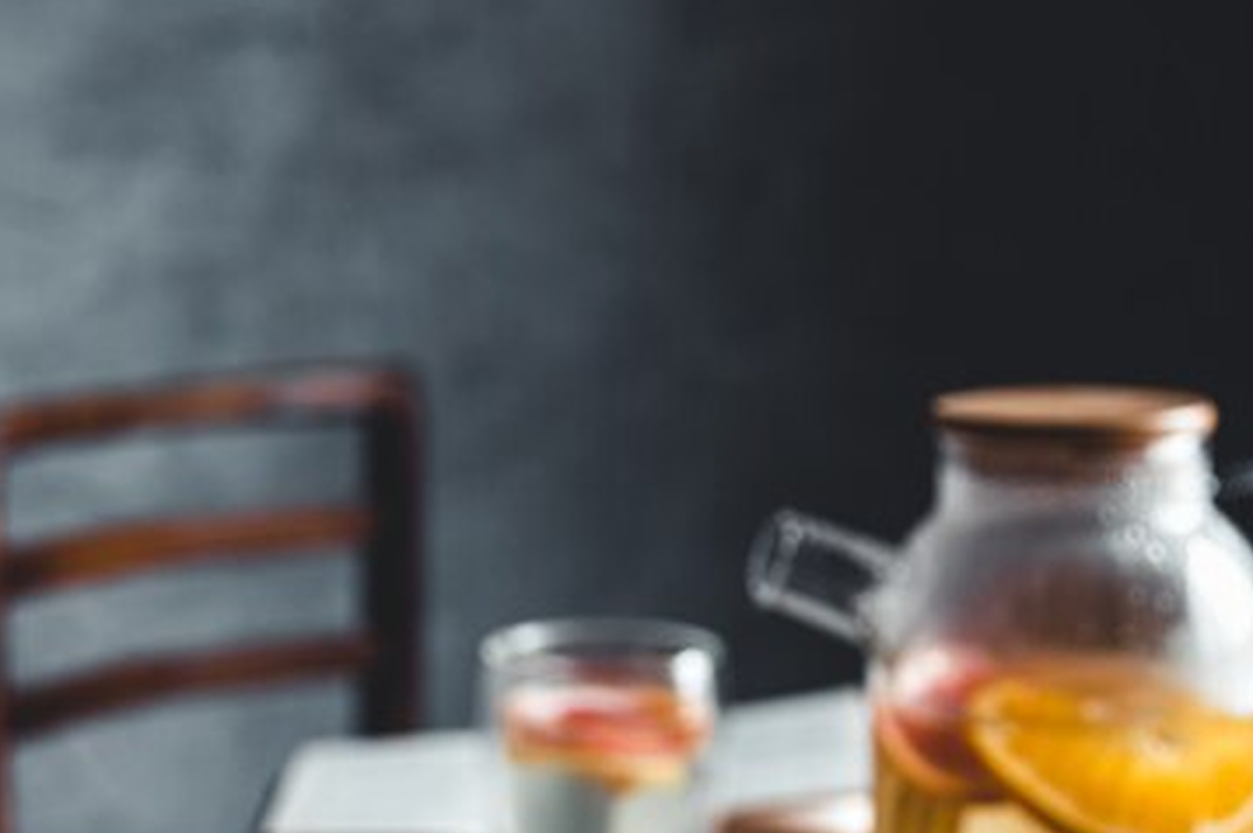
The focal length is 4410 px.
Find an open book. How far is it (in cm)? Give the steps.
Location: (453, 810)
Endpoints: (264, 824), (866, 789)
Size in pixels = sqrt((866 - 264)^2 + (824 - 789)^2) = 603 px
Actual size: about 22.7 cm
Distance from the camera = focal length * actual size / size in pixels = 4410 * 22.7 / 603 = 166.0 cm
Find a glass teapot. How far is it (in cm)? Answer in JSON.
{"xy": [1079, 694], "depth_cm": 139.5}
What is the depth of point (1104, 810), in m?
1.381
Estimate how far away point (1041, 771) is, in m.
1.383
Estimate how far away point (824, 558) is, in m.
1.491
